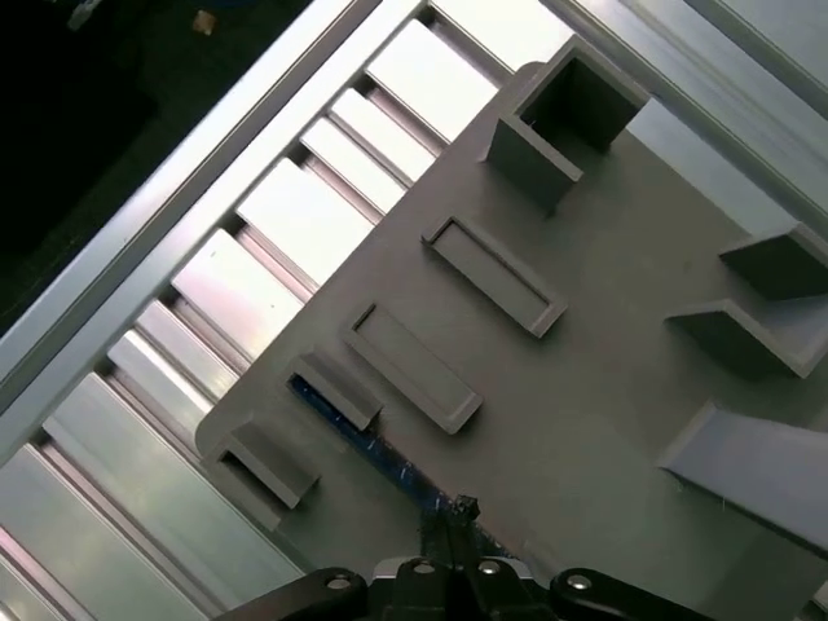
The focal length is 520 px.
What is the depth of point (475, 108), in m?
0.21
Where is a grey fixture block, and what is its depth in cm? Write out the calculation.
Pixel: (375, 335)
Edge pixels: (356, 317), (468, 418)
Apparent span = sqrt((468 - 356)^2 + (418 - 317)^2) = 151 px
Actual span ≈ 5.5 cm
Depth = focal length * actual span / apparent span = 520 * 5.5 / 151 = 18.9 cm
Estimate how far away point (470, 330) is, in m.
0.20
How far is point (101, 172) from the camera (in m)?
1.01
